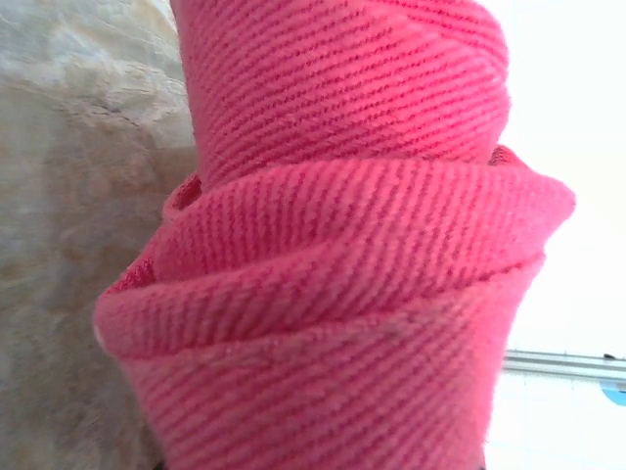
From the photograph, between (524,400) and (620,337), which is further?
(524,400)

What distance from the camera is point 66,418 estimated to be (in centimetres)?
9.0

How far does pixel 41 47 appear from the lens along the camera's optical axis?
88 millimetres

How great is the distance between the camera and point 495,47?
62 millimetres

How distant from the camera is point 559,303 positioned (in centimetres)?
60.0

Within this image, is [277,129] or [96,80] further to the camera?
[96,80]

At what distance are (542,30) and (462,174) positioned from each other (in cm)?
36.7

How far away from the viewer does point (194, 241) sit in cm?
6.1

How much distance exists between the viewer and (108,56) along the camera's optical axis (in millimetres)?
103

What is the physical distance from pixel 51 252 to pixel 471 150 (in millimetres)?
92

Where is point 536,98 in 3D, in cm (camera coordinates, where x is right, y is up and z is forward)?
(22.1, 13.8, 37.3)

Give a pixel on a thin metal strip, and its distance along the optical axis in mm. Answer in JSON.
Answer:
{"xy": [562, 364], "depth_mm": 704}

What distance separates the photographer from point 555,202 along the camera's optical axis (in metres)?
0.064

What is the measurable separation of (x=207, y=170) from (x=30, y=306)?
5.4 centimetres

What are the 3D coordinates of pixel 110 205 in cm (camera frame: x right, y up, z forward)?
(-5.4, 0.9, 10.2)

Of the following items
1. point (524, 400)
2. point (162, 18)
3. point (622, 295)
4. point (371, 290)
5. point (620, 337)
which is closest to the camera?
point (371, 290)

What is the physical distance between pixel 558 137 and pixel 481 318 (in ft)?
1.412

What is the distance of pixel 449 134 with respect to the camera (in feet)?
0.197
